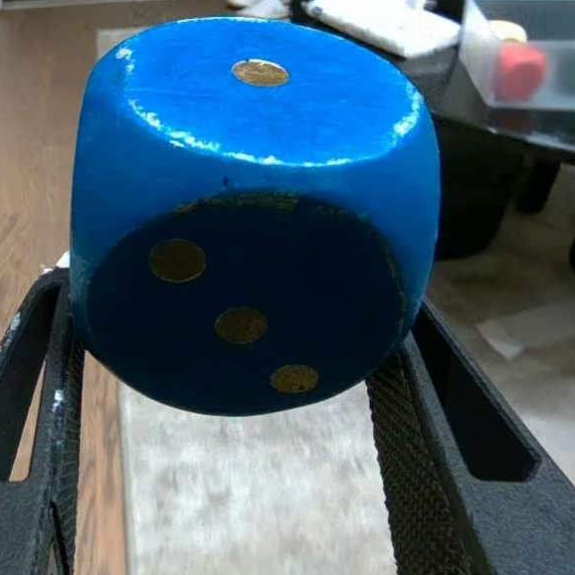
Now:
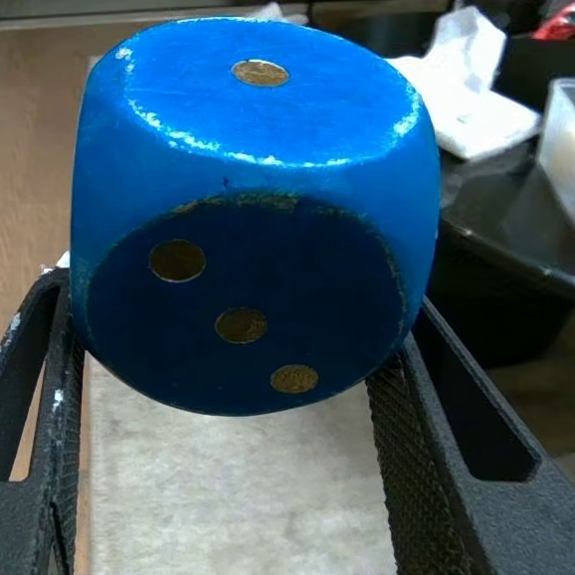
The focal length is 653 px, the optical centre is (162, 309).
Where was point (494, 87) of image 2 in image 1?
[428, 6]
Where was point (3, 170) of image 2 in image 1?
[25, 121]
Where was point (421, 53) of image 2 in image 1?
out of view
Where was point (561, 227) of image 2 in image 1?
[470, 95]
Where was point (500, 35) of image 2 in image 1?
out of view
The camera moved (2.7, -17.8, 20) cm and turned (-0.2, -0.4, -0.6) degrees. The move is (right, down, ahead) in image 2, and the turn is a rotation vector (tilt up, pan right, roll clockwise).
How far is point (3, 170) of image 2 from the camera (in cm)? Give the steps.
In image 1: (25, 121)
Lens distortion: small
With the camera's turn undone = (25, 121) rotated by (0.2, 0.4, 0.6) degrees = (32, 117)
Shift in y = 117 - 170 = -53 px
Pixels from centre = 117 - 309 = -192 px
Depth = (focal length * move down - pixels from centre * move ahead) / shift = (653 * (-17.8) - (-192) * 20) / (-53) = (-11623.4 - (-3840)) / (-53) = -7783.4 / (-53) = 146.9 cm
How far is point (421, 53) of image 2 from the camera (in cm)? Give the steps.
In image 1: out of view, so can't triangulate
Depth ~ 82.1 cm
